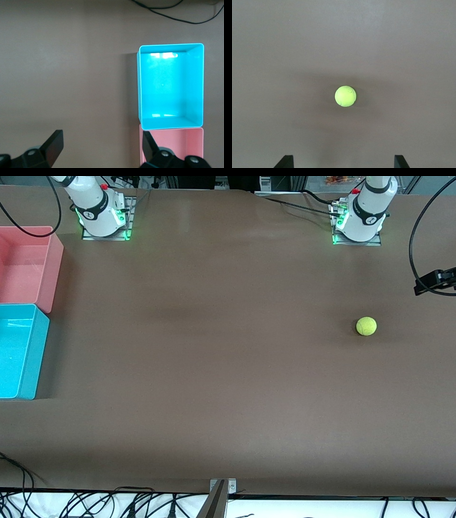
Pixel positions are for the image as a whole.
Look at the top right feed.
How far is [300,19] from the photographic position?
0.52 m

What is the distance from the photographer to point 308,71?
0.56m

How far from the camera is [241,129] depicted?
629mm

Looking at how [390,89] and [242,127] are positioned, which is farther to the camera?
[242,127]

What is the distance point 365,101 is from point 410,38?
24.2 centimetres

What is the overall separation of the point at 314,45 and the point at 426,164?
1.937 ft

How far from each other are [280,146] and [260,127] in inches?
3.91

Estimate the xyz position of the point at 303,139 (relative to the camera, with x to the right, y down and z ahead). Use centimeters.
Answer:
(-14.6, 20.3, 62.1)

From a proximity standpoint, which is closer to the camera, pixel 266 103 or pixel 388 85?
pixel 388 85

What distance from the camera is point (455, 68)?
1.694 ft

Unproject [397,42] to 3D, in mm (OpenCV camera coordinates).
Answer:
(162, -124, 511)

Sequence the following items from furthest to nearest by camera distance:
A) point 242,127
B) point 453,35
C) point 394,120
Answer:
1. point 242,127
2. point 394,120
3. point 453,35

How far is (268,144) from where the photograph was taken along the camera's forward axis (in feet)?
2.09

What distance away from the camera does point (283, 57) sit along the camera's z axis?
55.0cm

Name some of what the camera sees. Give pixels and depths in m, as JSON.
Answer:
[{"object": "tennis ball", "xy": [345, 95], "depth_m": 0.520}]

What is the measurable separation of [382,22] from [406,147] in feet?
1.44

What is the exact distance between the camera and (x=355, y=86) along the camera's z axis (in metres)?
0.56

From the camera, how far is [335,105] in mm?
578
